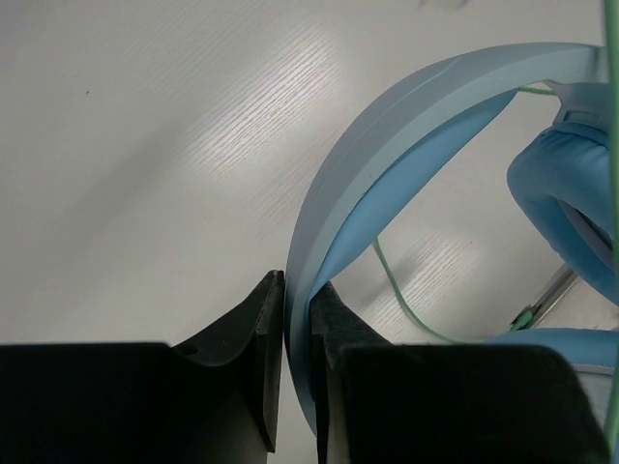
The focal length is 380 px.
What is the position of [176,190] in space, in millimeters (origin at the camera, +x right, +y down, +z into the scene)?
(-126, -43, 351)

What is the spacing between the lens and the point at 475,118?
4.44 inches

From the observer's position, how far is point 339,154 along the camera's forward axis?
12.5 cm

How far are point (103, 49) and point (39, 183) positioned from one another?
0.134m

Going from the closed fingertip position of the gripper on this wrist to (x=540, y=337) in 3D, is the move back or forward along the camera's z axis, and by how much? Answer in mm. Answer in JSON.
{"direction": "forward", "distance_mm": 42}

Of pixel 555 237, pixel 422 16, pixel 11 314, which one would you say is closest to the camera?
pixel 555 237

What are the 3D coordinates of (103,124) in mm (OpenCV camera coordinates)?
(-190, -103, 342)

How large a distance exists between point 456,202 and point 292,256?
1.027 feet

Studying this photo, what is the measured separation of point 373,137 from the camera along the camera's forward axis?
113mm

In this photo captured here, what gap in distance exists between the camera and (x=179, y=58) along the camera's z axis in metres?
0.353

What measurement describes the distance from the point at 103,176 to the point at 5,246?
10.1 centimetres

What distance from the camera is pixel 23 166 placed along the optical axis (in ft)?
1.084

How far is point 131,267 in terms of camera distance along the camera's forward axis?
343mm

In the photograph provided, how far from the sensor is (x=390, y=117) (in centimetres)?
11.4

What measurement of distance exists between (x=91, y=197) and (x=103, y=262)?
59 mm

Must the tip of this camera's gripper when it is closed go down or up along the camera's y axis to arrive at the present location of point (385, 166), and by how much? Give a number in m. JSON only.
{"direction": "up", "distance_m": 0.036}

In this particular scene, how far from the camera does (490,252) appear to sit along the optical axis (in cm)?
39.9

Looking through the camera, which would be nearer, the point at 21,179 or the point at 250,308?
the point at 250,308

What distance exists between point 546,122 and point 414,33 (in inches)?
6.92

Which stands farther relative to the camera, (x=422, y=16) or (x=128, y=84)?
(x=422, y=16)

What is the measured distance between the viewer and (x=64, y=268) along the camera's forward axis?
0.334 m

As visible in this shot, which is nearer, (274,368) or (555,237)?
(274,368)

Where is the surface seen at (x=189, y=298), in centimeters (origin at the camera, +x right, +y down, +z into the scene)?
(-11.4, 5.6, 35.1)

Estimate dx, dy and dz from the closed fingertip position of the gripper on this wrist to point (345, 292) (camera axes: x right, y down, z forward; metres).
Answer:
(0.039, 0.038, 0.225)

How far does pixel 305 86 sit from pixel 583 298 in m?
0.378

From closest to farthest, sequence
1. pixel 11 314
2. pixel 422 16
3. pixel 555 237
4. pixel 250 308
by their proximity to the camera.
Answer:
pixel 250 308 < pixel 555 237 < pixel 11 314 < pixel 422 16

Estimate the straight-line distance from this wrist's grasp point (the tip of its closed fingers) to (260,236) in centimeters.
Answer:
21.8
